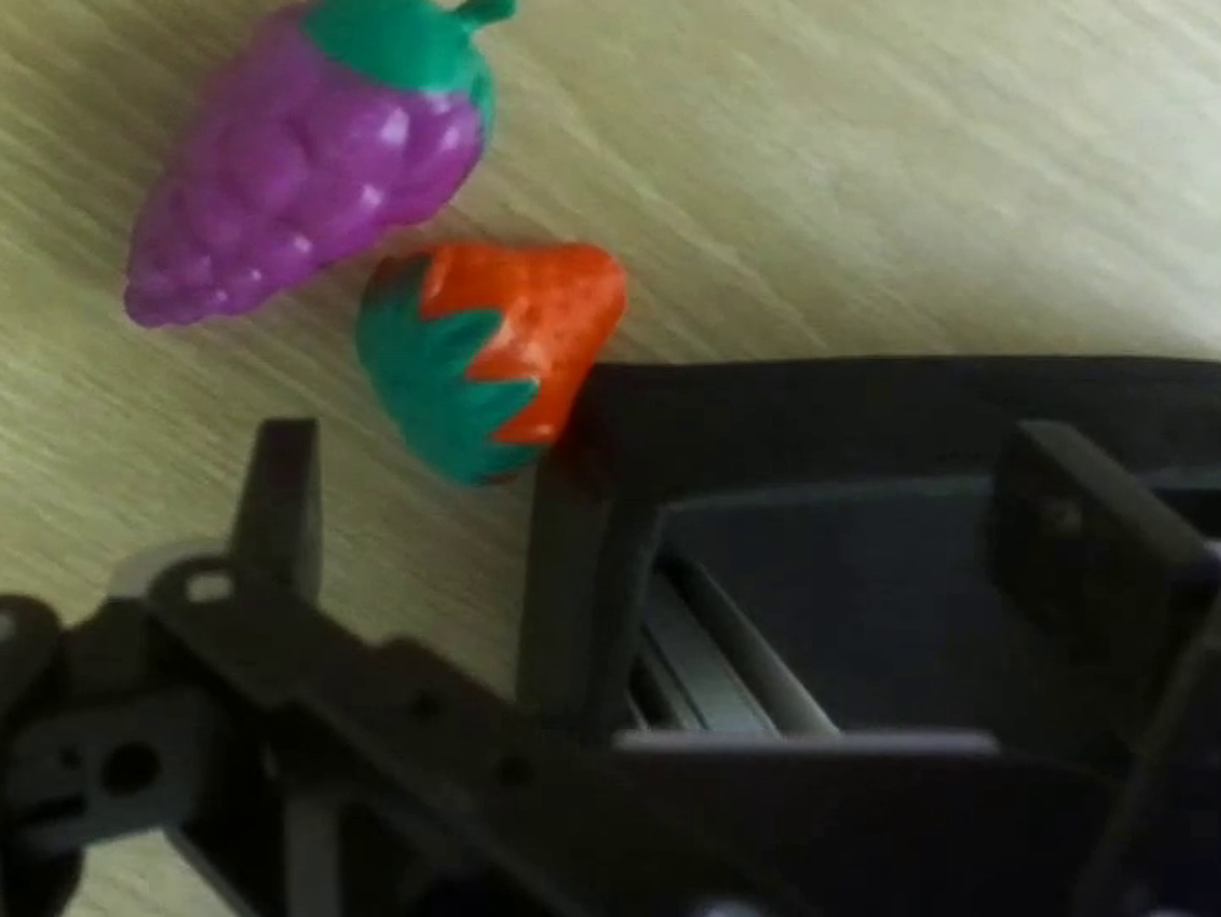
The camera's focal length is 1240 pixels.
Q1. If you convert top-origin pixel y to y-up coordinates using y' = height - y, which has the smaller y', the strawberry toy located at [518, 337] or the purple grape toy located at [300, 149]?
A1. the strawberry toy

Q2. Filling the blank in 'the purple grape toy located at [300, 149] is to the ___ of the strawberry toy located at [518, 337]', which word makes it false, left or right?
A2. right

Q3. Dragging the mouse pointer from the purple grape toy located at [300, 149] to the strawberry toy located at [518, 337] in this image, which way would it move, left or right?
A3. right

